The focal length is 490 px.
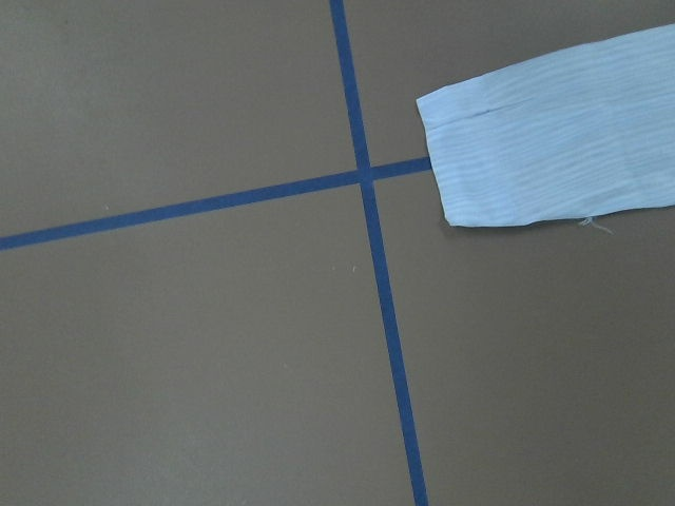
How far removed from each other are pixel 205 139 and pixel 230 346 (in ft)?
0.519

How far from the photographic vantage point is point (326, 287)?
14.50 inches

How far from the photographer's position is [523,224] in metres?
0.354

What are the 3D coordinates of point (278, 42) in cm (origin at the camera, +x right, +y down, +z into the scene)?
(-4.4, -16.0, 36.7)

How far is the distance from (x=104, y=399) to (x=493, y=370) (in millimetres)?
297

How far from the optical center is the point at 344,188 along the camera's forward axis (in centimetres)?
36.6

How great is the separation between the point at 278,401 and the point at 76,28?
32.6cm

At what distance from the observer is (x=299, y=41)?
0.366 meters

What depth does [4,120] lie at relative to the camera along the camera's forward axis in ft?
1.255

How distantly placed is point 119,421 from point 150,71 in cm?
27.1

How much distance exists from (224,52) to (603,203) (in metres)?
0.301

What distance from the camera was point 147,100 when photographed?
37.5cm

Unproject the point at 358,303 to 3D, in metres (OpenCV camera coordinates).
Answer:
(0.015, 0.035, 0.367)

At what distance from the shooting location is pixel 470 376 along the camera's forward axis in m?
0.362

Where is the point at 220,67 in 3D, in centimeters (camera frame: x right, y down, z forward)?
(-8.8, -14.2, 37.0)

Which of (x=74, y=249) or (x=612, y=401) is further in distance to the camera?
(x=74, y=249)

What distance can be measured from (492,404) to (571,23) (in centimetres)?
28.3

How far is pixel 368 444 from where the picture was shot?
368mm

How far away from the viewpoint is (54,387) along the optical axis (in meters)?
0.384

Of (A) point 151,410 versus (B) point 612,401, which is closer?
(B) point 612,401
